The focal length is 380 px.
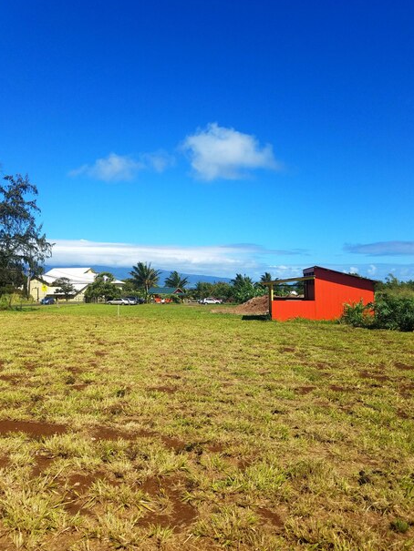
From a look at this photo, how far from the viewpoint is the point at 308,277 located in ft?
70.0

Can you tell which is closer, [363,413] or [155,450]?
[155,450]

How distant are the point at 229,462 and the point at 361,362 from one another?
6356mm

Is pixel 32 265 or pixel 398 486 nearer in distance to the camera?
pixel 398 486

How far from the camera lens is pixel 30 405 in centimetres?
529

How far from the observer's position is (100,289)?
2611 inches

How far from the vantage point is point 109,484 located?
316 cm

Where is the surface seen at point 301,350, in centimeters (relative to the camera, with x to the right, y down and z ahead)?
(269, 213, 1079)

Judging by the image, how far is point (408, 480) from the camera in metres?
3.31

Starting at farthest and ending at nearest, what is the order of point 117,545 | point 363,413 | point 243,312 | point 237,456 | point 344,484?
1. point 243,312
2. point 363,413
3. point 237,456
4. point 344,484
5. point 117,545

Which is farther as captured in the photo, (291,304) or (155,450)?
(291,304)

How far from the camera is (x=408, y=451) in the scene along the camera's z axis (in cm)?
388

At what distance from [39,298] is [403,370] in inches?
3086

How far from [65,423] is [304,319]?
1773 centimetres

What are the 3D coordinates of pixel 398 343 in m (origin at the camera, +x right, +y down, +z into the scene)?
(6.30, 2.25, 12.46)

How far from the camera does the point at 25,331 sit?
1489 cm

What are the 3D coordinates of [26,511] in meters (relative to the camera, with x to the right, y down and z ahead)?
(-1.32, 1.73, 2.77)

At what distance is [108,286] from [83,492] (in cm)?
6577

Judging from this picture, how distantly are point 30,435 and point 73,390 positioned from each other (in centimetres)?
195

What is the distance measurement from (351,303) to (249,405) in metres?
17.4

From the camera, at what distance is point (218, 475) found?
336 centimetres

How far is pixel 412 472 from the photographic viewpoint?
11.3 feet

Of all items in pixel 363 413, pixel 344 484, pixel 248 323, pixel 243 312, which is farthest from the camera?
pixel 243 312
